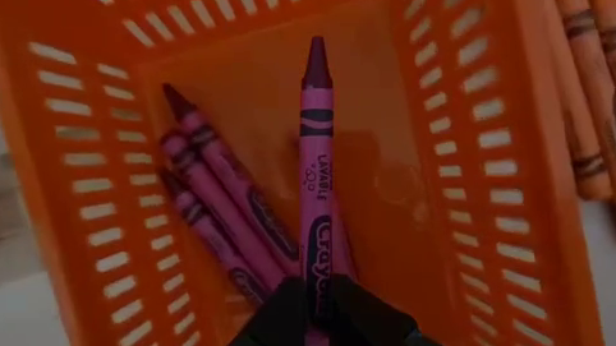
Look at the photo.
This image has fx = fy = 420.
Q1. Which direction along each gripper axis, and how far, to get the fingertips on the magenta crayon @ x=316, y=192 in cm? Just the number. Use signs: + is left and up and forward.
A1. (0.1, 2.7, 0.1)

